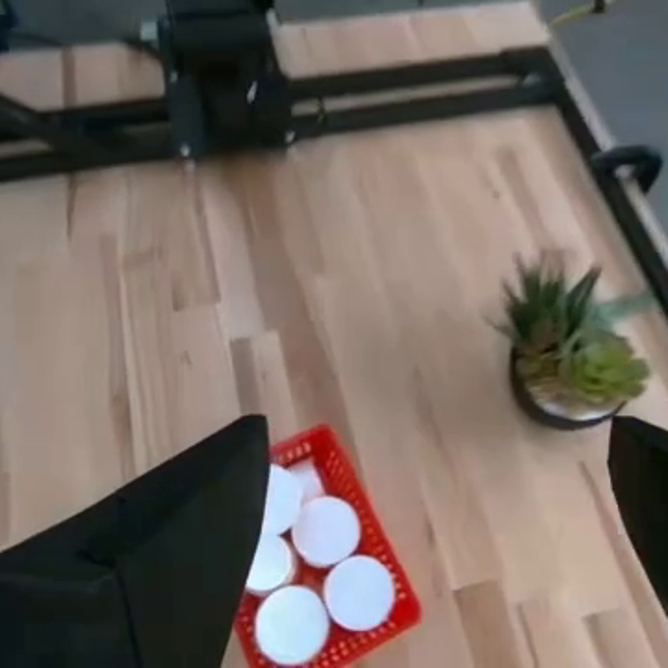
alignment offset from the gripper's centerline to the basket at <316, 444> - Left by 0.066m, down by 0.180m.
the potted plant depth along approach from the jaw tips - 0.334m.
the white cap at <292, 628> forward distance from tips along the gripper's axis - 0.193m.
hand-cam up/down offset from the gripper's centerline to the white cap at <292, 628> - Down by 0.249m.
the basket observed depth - 0.454m.
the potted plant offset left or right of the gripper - Right by 0.134m.
